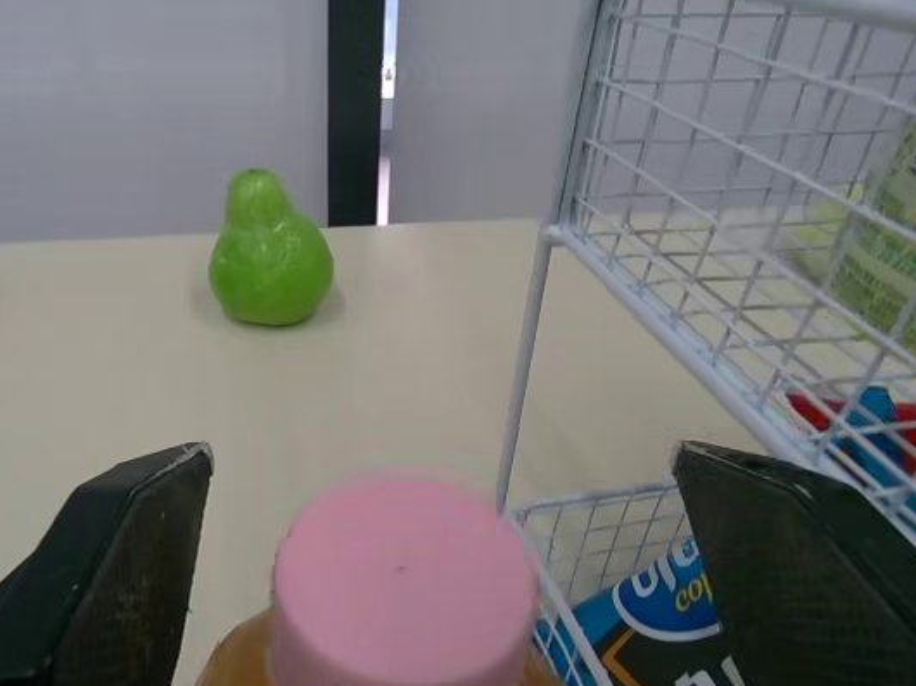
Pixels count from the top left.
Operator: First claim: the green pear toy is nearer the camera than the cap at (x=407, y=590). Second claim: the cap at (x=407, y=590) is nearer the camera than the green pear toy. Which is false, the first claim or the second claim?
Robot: the first claim
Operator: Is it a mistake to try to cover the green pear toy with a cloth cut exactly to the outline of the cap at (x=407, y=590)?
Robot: yes
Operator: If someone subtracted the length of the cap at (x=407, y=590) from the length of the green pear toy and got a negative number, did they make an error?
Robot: yes
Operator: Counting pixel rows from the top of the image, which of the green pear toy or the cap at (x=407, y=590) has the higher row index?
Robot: the cap
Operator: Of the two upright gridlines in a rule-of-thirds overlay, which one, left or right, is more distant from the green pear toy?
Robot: right
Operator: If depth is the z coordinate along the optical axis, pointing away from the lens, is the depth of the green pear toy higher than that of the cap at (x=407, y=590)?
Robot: yes
